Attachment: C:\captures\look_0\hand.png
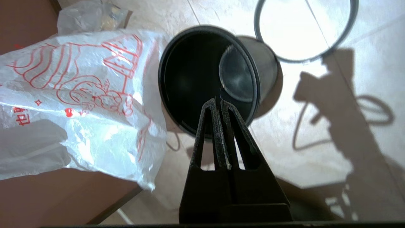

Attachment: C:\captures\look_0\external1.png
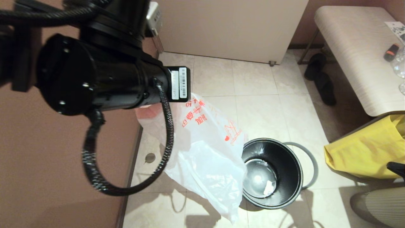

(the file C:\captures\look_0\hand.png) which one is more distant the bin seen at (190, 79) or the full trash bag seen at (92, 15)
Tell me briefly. the full trash bag
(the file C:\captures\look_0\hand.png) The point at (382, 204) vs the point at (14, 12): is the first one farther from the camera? no
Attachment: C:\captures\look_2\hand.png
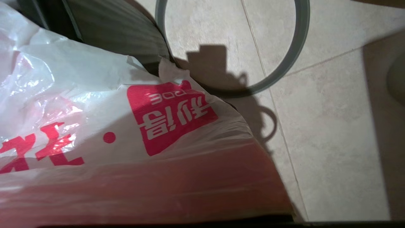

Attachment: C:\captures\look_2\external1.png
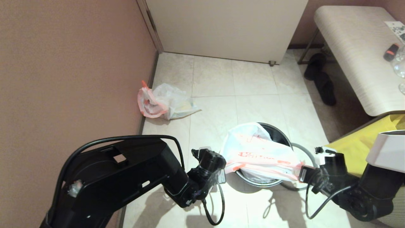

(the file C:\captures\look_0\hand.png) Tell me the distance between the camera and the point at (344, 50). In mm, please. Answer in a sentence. That's 533 millimetres.
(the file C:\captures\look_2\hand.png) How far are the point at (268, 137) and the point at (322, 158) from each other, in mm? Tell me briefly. 126 millimetres or so.
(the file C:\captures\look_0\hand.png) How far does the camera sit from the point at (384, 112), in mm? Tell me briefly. Somewhere near 525 millimetres.
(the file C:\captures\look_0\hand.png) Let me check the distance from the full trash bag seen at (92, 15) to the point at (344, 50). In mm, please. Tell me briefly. Estimated: 927 millimetres.
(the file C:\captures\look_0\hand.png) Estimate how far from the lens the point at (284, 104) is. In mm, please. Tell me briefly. Around 634 millimetres.
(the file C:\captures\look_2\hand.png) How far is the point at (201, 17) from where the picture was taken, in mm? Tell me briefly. Maybe 346 millimetres.
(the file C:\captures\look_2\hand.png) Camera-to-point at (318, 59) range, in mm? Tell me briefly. 366 millimetres, roughly.
